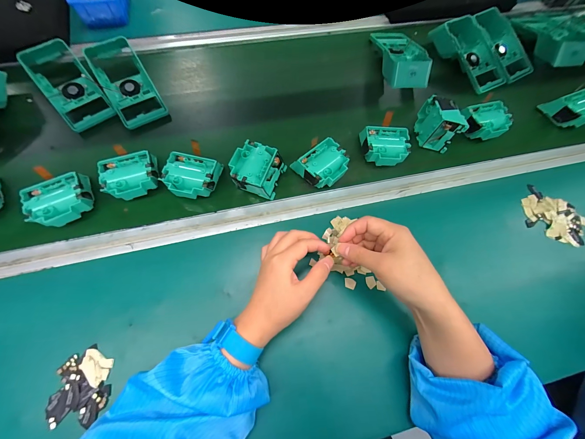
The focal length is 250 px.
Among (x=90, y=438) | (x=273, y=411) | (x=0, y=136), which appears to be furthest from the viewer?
(x=0, y=136)

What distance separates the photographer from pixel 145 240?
0.379m

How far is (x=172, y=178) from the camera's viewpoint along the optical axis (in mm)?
385

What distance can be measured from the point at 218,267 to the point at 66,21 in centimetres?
68.1

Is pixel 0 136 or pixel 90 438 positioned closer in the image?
pixel 90 438

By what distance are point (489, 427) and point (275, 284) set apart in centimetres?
26.0

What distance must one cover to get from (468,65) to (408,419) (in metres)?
0.639

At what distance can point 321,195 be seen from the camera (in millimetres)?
423

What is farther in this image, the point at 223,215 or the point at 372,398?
the point at 223,215

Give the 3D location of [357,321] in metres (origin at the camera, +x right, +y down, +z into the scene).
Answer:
(0.092, 0.144, 0.358)

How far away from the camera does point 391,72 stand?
499mm

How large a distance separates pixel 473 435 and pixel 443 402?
0.130 feet

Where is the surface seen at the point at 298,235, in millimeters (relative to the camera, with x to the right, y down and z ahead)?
(8, 21, 333)

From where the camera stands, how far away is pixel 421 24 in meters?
0.583

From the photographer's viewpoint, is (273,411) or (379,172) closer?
(273,411)

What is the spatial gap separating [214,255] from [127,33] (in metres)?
0.652

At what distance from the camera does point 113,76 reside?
0.525 meters

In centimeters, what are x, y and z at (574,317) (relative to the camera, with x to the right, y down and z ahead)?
(44.4, 15.4, 39.6)

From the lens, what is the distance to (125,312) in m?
0.341

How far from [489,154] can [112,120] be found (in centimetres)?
70.6

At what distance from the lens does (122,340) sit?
12.86 inches

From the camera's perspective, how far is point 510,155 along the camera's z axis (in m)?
0.467

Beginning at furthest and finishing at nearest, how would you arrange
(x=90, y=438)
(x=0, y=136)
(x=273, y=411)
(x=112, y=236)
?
(x=0, y=136) > (x=112, y=236) > (x=273, y=411) > (x=90, y=438)
